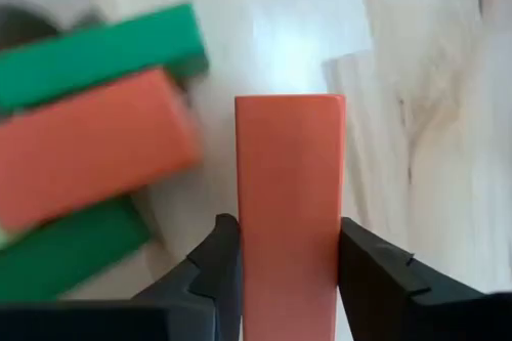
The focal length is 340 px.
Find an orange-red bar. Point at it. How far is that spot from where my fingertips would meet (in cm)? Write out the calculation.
Where the fingertips would meet: at (291, 229), depth ≈ 10.9 cm
Orange-red bar: at (290, 125), depth ≈ 8.7 cm
Ahead = object depth − fingertip depth = 8.7 − 10.9 = -2.2 cm
Right of the fingertips ≈ -0.3 cm
Down from the fingertips ≈ -3.1 cm
Total distance = √(ahead² + right² + down²) = √((-2.2)² + (-0.3)² + (-3.1)²) = 3.8 cm
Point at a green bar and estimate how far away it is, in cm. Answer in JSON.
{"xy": [35, 73], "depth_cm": 9.0}
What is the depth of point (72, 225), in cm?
10.7
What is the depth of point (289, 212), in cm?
9.0
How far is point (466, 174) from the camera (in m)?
0.14
